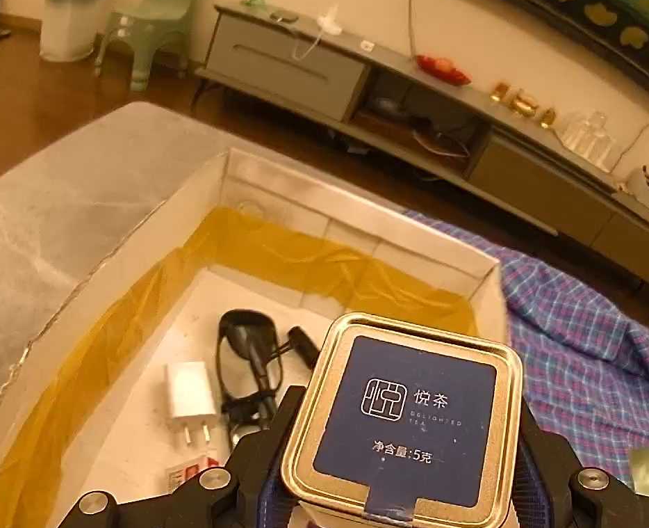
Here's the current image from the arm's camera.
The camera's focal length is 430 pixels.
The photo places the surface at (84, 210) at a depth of 38.4cm.
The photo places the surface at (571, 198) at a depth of 136.5cm.
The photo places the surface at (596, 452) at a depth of 33.4cm.
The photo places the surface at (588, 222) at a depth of 139.3cm.
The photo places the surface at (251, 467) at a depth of 8.3cm.
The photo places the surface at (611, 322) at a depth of 44.4cm.
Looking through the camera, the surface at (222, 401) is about 27.8cm away.
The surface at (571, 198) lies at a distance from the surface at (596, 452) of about 128.2cm.
